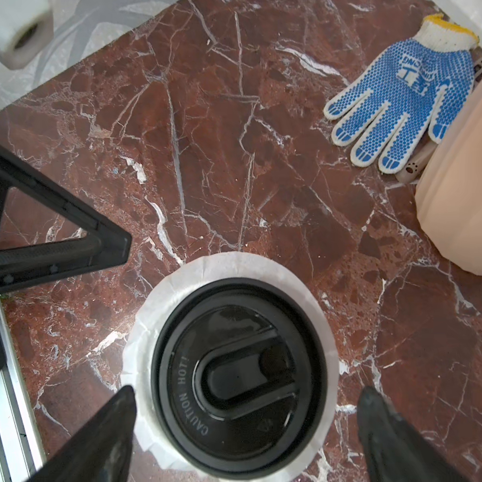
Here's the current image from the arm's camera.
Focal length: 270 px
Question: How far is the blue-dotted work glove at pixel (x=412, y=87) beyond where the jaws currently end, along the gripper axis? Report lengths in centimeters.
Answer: 33.6 centimeters

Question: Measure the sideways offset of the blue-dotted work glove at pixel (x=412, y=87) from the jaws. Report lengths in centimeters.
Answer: Right by 21.4 centimeters

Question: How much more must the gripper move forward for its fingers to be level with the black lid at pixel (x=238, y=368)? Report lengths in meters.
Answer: 0.027 meters

